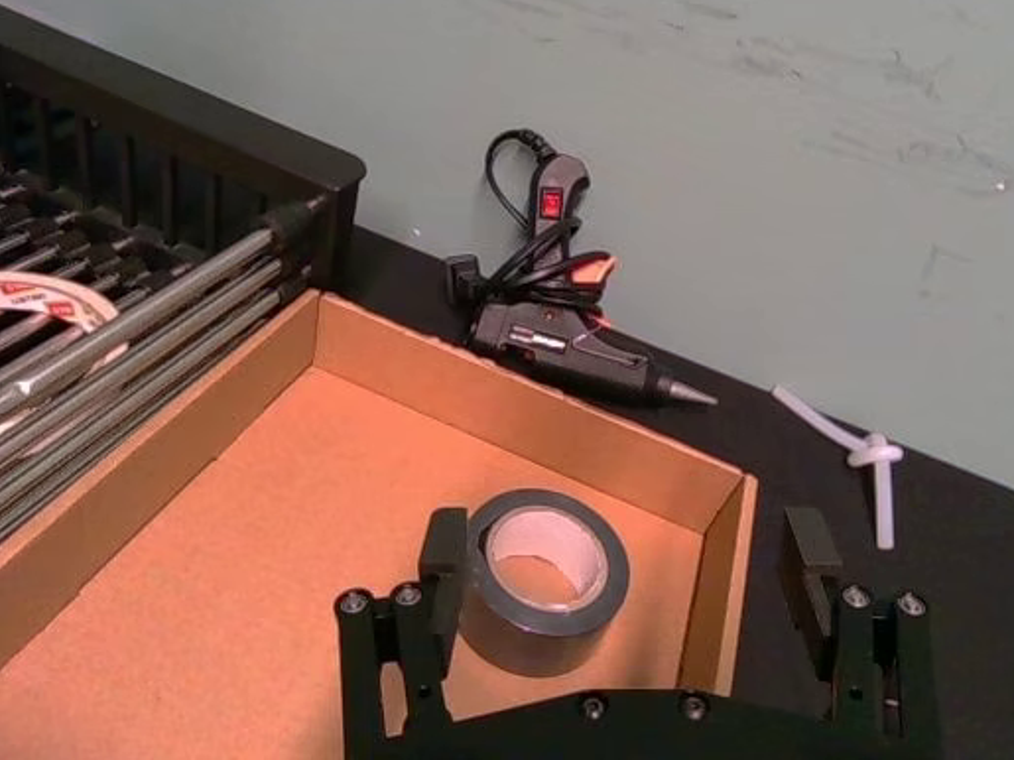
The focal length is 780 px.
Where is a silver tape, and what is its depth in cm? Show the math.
Position in the image: (526, 636)
Edge pixels: (538, 676), (554, 492)
Apparent span = √((554 − 538)² + (676 − 492)²) = 185 px
True span ≈ 6.3 cm
Depth = focal length × true span ÷ apparent span = 780 × 6.3 ÷ 185 = 26.6 cm
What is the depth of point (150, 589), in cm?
24.4
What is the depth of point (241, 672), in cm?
23.2
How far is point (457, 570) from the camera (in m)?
0.16
